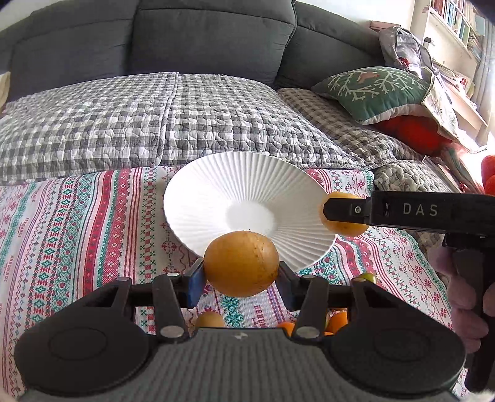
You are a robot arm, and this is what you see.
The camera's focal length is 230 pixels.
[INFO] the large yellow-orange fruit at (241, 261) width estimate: 0.04 meters
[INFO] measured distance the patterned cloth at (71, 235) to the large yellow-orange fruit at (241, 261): 0.24 meters
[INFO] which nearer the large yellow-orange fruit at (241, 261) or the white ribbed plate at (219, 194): The large yellow-orange fruit
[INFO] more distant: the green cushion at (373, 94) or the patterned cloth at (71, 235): The green cushion
